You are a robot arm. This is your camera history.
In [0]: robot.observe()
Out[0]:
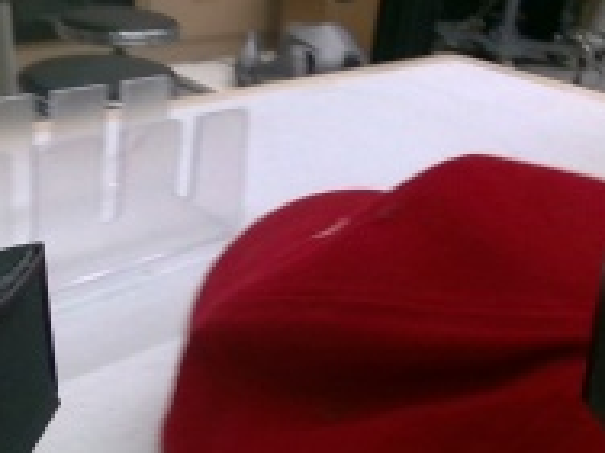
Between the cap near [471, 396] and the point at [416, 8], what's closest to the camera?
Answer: Pretty sure it's the cap near [471, 396].
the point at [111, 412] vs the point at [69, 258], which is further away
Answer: the point at [69, 258]
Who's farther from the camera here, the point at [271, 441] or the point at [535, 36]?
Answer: The point at [535, 36] is further.
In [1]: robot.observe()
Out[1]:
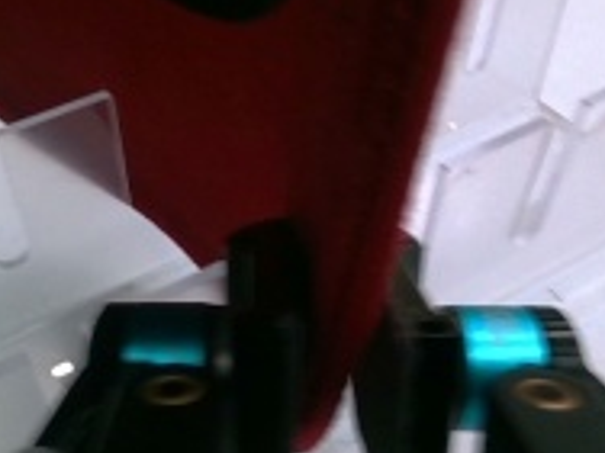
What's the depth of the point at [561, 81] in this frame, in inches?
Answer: I'd say 10.9 inches.
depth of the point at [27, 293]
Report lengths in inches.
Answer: Around 7.3 inches.
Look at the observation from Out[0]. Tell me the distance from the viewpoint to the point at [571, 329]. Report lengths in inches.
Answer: 5.5 inches, roughly.
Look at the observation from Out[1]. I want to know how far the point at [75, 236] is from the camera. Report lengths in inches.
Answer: About 7.1 inches.
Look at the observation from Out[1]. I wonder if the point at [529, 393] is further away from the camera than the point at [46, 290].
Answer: No.
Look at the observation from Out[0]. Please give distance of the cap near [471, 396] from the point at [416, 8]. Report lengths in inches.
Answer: About 73.4 inches, straight-line.
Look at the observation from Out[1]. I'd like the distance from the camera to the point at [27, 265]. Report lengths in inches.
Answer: Estimated at 7.0 inches.
